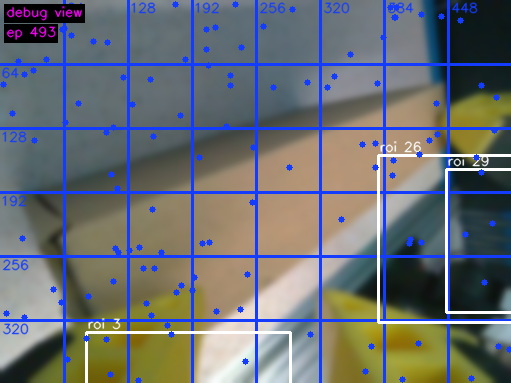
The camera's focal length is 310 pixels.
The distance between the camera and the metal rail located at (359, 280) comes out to 466 mm.
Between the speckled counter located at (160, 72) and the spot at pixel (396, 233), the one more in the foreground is the speckled counter located at (160, 72).
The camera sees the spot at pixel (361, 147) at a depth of 180 mm.
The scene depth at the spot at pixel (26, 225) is 213 mm.
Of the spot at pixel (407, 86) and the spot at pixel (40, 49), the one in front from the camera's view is the spot at pixel (40, 49).
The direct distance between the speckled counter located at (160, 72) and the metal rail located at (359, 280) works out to 391 mm.
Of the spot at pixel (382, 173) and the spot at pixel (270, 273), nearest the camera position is the spot at pixel (270, 273).
